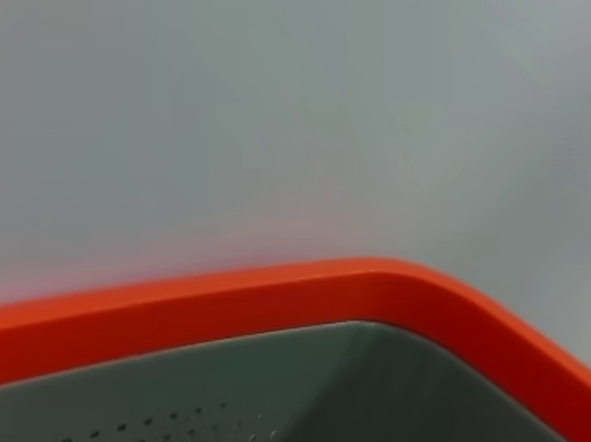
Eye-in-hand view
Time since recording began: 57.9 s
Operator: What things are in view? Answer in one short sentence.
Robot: A grey container with an orange-red rim is in view against a plain grey surface.
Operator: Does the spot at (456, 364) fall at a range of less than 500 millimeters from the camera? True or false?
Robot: True
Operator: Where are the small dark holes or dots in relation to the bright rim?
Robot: Below the rim, on the inner side
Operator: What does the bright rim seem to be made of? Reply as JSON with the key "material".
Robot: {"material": "plastic"}
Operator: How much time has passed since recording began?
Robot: 57.9 s
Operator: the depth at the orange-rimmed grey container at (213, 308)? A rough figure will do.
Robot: 313 millimeters
